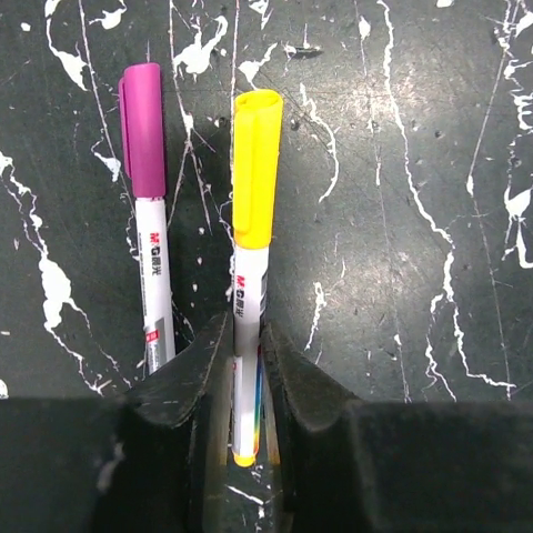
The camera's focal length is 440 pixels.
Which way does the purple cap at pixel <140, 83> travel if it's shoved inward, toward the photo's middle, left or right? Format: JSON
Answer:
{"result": "right"}
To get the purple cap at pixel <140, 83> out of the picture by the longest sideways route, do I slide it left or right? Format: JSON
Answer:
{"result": "right"}
